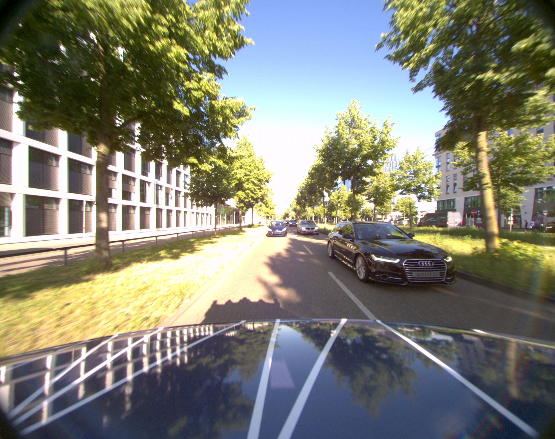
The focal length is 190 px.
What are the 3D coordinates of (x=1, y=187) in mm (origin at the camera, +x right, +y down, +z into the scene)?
(-17195, -2087, 12099)

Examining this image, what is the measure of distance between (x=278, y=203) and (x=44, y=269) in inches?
2227

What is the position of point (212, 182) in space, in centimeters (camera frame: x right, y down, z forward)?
(-493, -292, 1442)

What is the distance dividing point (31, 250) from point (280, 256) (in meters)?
14.9

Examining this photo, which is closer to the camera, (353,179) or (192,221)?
(353,179)

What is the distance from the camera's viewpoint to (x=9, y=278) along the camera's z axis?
6.04m

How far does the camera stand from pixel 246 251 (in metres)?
10.2

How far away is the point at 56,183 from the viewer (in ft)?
50.2

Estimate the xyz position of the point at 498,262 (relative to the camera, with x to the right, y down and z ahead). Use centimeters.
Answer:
(584, 107, 518)

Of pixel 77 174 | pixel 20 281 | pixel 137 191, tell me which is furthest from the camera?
pixel 137 191

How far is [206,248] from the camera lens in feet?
36.1

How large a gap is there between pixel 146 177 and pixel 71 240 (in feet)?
38.8

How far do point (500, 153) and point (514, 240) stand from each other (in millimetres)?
6068

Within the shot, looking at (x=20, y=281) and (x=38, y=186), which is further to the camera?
(x=38, y=186)

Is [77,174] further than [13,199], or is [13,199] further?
[77,174]

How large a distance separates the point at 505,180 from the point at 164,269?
2347 centimetres

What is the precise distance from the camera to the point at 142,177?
2443 cm

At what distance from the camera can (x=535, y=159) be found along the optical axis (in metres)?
13.7

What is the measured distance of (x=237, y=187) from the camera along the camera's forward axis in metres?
24.3

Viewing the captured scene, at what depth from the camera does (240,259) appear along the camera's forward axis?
8.31 m

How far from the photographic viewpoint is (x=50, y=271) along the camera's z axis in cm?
670

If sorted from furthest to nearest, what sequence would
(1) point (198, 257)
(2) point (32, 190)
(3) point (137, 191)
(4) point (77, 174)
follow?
(3) point (137, 191) > (4) point (77, 174) > (2) point (32, 190) > (1) point (198, 257)

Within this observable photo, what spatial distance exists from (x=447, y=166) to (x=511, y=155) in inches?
1760
